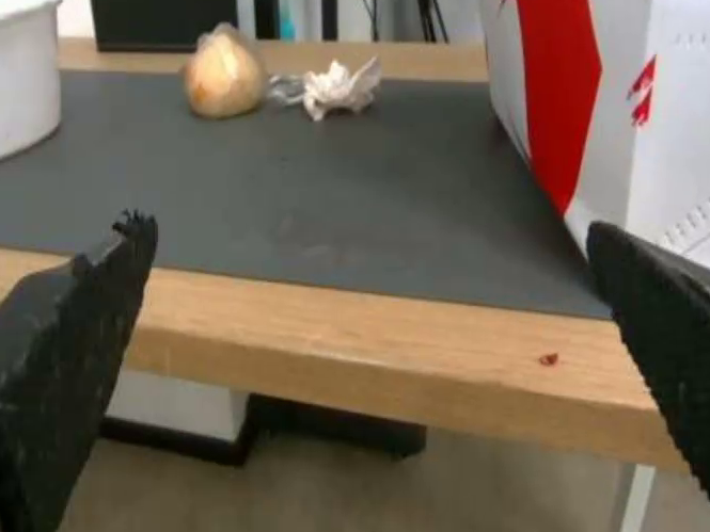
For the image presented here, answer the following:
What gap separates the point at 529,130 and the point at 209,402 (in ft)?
3.576

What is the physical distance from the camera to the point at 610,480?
4.049ft

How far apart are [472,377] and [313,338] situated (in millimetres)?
80

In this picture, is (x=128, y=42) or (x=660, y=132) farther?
(x=128, y=42)

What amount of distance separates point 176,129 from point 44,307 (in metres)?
0.447

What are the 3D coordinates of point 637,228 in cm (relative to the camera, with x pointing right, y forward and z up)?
(13.9, 26.0, 1.4)

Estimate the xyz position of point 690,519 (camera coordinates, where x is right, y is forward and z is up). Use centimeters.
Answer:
(70.7, 114.4, -40.2)

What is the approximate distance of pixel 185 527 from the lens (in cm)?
113.4

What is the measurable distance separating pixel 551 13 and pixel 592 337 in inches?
4.96

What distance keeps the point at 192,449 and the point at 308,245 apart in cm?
107.2

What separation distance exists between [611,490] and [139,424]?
3.707 ft

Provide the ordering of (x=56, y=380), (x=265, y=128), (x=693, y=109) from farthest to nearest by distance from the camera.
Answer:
1. (x=265, y=128)
2. (x=693, y=109)
3. (x=56, y=380)

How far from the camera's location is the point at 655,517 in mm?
1149

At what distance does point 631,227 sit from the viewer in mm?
260

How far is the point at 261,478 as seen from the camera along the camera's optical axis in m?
1.230

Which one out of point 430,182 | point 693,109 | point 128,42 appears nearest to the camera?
point 693,109

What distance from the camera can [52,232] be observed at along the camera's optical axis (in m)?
0.343

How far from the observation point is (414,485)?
121.9 cm

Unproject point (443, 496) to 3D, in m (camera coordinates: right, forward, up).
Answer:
(0.197, 1.196, -0.387)

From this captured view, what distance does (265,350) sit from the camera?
266mm

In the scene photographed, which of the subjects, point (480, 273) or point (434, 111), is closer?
point (480, 273)

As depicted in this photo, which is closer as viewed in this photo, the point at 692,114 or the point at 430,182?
the point at 692,114

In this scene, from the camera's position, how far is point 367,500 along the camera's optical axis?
118.7 cm
